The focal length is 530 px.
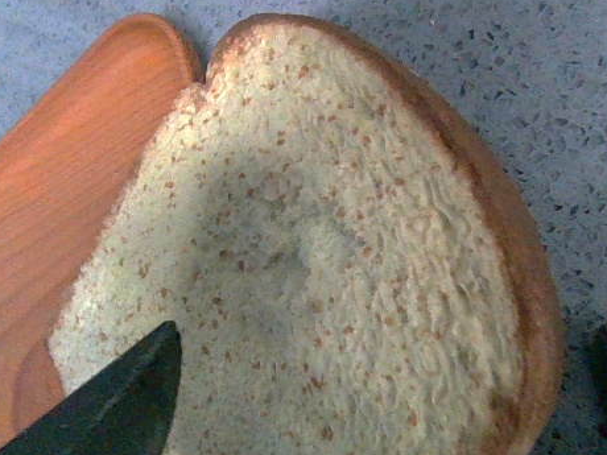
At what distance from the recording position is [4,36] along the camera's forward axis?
264mm

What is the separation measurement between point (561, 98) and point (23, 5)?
25.3cm

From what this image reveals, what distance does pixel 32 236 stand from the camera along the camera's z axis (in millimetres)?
220

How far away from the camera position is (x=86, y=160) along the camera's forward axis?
20.4cm

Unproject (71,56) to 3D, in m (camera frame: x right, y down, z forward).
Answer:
(-0.095, -0.071, 0.222)

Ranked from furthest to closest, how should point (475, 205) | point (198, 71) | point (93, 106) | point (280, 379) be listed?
point (93, 106) → point (198, 71) → point (280, 379) → point (475, 205)

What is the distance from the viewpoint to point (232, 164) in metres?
0.117

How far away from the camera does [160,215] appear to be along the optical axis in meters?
0.132

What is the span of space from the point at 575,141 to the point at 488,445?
62 millimetres

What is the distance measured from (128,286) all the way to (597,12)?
0.124m

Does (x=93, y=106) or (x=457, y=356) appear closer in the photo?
(x=457, y=356)

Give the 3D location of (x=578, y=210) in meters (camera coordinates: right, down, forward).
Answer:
(0.054, -0.003, 0.099)

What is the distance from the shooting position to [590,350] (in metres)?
0.098

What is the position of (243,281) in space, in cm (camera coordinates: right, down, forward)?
(-1.2, 1.1, 11.2)

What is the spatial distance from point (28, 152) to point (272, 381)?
0.172 metres

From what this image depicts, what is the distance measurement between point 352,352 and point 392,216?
0.083ft

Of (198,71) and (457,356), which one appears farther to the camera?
(198,71)

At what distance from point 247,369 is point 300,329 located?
1.7cm

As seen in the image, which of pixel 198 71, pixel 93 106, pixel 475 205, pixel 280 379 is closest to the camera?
pixel 475 205

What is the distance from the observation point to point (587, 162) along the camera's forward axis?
99 mm

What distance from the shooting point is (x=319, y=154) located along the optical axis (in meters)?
0.101

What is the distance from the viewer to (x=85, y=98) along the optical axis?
203mm
